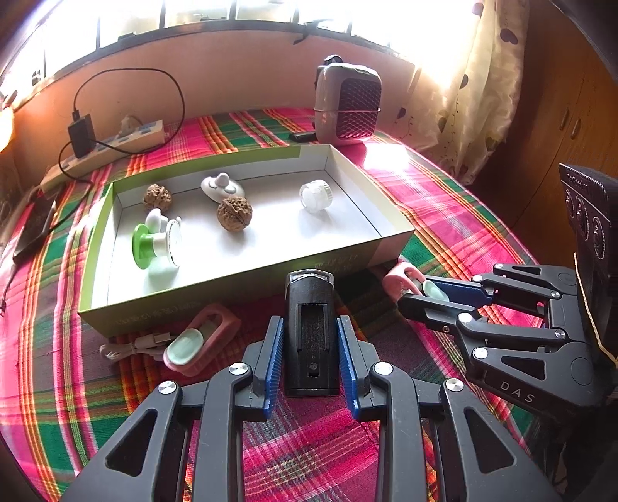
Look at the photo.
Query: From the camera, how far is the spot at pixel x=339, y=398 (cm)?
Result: About 12.1 centimetres
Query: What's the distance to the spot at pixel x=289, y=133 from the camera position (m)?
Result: About 0.357 metres
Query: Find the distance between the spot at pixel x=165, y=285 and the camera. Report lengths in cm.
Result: About 14.7 centimetres
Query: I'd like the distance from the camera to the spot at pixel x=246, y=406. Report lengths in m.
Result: About 0.065 metres
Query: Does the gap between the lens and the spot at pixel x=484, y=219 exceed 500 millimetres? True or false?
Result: False
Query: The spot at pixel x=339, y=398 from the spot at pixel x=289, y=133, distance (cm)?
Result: About 38.2 centimetres
